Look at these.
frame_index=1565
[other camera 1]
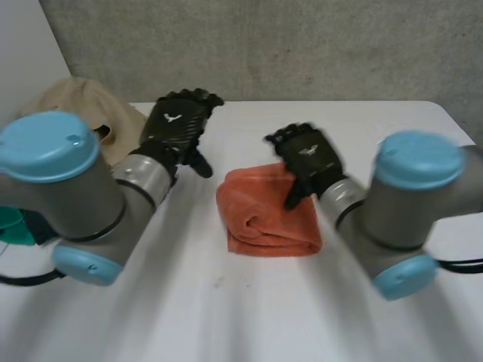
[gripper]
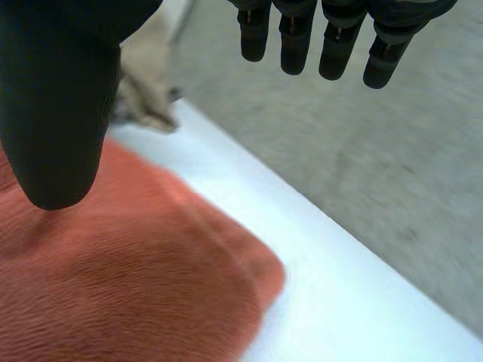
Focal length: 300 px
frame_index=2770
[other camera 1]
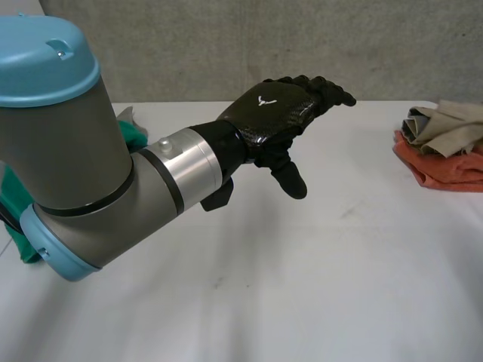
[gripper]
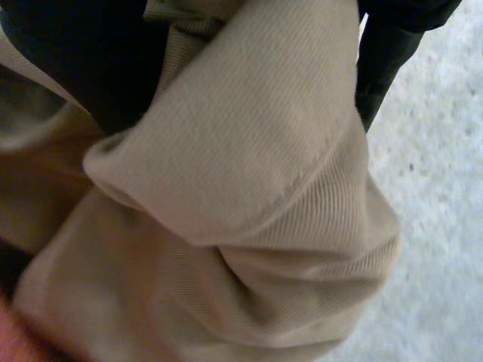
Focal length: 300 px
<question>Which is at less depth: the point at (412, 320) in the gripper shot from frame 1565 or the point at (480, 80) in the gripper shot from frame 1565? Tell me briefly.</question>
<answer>The point at (412, 320) in the gripper shot from frame 1565, by the look of it.</answer>
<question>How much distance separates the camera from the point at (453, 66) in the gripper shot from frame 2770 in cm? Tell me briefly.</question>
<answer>The camera is 49.7 centimetres from the point at (453, 66) in the gripper shot from frame 2770.</answer>
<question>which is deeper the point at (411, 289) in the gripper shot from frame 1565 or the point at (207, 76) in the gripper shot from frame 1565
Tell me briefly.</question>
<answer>The point at (207, 76) in the gripper shot from frame 1565 is further.</answer>
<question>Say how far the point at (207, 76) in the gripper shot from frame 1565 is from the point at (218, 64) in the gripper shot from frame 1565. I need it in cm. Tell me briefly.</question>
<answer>approx 4.5 centimetres</answer>
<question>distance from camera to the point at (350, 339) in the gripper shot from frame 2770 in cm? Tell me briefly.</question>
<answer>It's 40.8 centimetres away.</answer>
